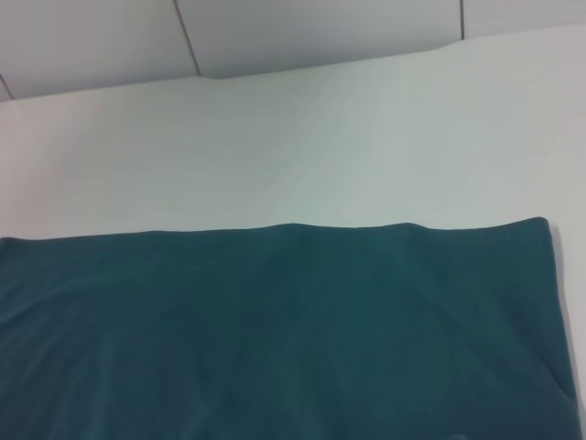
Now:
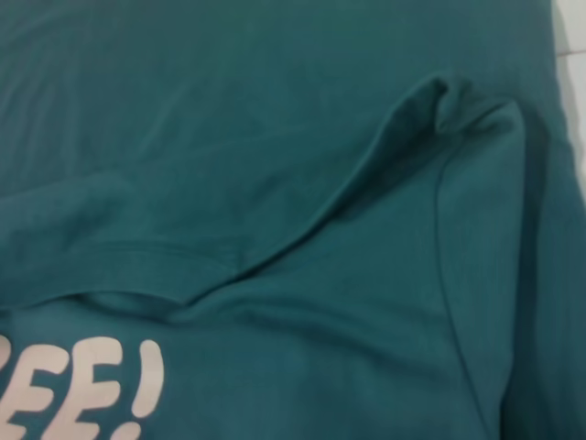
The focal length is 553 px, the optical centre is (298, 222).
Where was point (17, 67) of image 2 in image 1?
[48, 332]
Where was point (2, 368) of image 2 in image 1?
out of view
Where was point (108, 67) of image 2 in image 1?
[141, 355]
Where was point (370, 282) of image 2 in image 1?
out of view
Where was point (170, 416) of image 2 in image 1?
out of view
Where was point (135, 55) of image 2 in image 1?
[170, 348]
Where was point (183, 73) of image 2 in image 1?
[217, 381]
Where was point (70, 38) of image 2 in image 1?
[107, 314]
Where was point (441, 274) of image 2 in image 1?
out of view
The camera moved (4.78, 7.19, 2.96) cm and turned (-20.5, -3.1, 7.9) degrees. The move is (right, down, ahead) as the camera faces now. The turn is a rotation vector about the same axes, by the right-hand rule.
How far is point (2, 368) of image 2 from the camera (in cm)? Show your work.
Match in image 1: out of view, so can't triangulate
Depth ≈ 29.5 cm
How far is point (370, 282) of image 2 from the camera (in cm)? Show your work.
Match in image 1: out of view, so can't triangulate
Depth ≈ 24.0 cm
